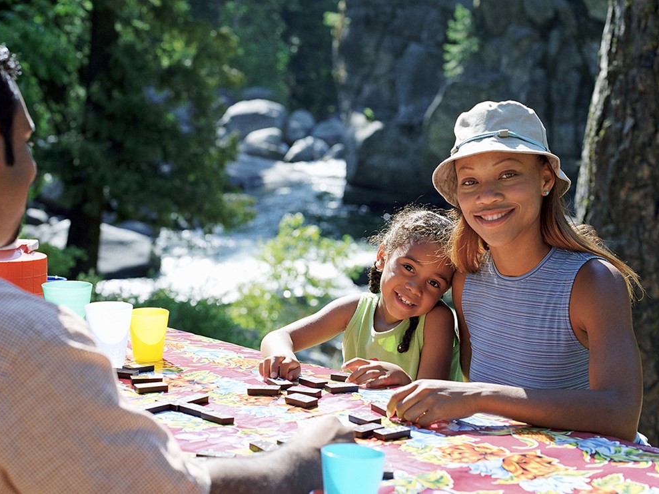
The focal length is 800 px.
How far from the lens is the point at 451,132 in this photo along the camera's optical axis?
21.4 meters

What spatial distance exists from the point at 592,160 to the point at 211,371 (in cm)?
287

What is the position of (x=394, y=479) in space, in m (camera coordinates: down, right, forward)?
(0.47, 0.13, 1.60)

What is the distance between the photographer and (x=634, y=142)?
428cm

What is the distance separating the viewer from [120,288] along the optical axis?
7303 mm

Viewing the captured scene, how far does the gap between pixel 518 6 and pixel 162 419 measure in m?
20.8

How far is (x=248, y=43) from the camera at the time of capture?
40.4 metres

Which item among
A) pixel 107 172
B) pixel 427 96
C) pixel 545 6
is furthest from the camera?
pixel 427 96

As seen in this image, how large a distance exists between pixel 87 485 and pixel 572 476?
3.36ft

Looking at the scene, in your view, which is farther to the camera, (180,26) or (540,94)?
(540,94)

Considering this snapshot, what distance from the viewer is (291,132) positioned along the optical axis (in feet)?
114

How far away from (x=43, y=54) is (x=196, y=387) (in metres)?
7.14

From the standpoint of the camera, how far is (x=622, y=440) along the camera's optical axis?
198cm

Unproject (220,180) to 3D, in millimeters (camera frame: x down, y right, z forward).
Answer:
(-816, -1331, 9726)

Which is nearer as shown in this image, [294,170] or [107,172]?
[107,172]

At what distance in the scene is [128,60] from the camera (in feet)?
29.8

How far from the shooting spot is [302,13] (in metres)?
42.4

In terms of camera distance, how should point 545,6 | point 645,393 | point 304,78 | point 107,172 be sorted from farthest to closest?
point 304,78, point 545,6, point 107,172, point 645,393

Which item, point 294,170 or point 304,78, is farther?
point 304,78

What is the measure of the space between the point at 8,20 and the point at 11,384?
7959mm

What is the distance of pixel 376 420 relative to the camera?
1988 millimetres

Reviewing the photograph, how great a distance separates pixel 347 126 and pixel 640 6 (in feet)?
74.0

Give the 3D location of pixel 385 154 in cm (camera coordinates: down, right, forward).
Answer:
(-290, 175, 2488)
